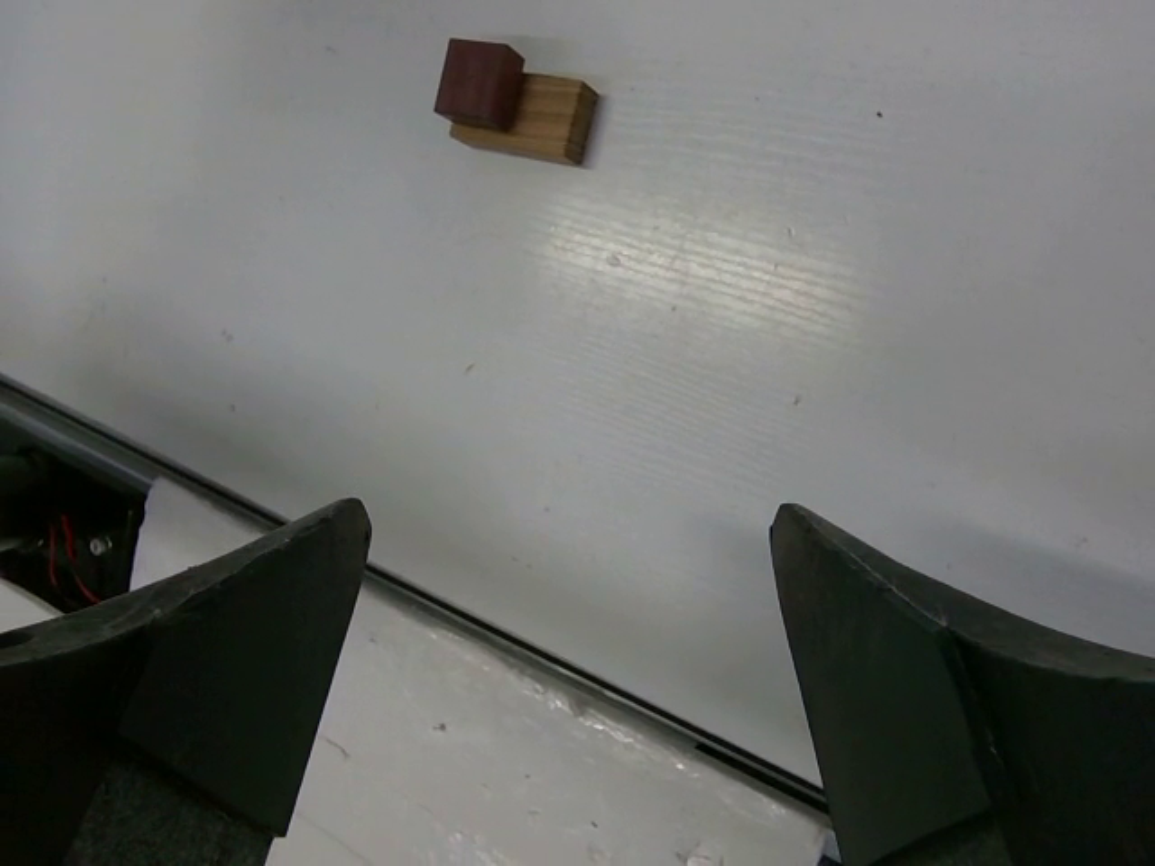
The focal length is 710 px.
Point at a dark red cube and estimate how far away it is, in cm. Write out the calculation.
Pixel: (479, 91)
Opposite edges: (472, 125), (489, 44)
Size in pixels = sqrt((489 - 472)^2 + (125 - 44)^2) = 83 px
Physical size ≈ 3.1 cm
Distance = focal length * physical size / size in pixels = 710 * 3.1 / 83 = 26.5 cm
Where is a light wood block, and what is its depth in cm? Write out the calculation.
Pixel: (551, 127)
Opposite edges: (517, 153), (531, 75)
Size in pixels = sqrt((531 - 517)^2 + (153 - 75)^2) = 79 px
Physical size ≈ 3.1 cm
Distance = focal length * physical size / size in pixels = 710 * 3.1 / 79 = 27.9 cm
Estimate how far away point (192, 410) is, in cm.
40.8
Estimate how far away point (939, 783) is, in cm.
7.7
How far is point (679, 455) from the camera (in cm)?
28.2
